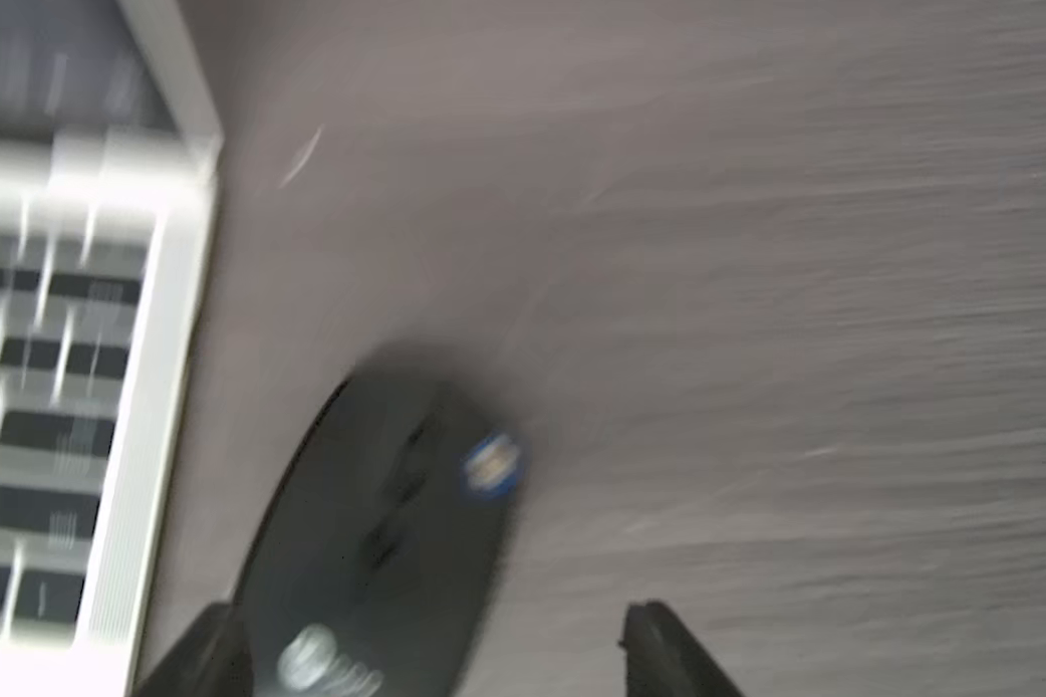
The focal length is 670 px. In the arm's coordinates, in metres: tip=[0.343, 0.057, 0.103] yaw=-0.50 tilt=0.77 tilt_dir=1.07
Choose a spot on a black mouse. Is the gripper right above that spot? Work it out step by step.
Black mouse: at (366, 581)
Going straight down, the gripper lands at: (449, 567)
Offset right in the picture ≈ -0.020 m
Offset up in the picture ≈ -0.003 m
Picture right, in the arm's axes = (cos(yaw), sin(yaw)) = (cos(-0.50), sin(-0.50)) = (0.878, -0.479)
Picture up, in the arm's axes = (-sin(yaw), cos(yaw)) = (0.479, 0.878)
Move = offset right * picture right + offset up * picture up = -0.020 * (0.878, -0.479) + (-0.003) * (0.479, 0.878) = (-0.019, 0.007) m
Goal = tip + move = (0.343, 0.057) + (-0.019, 0.007) = (0.324, 0.064) m
Length of the move = sqrt((-0.019)^2 + 0.007^2) = 0.02025 m
Lined up (within 0.02 m)? 0.02025 >= 0.02, so no
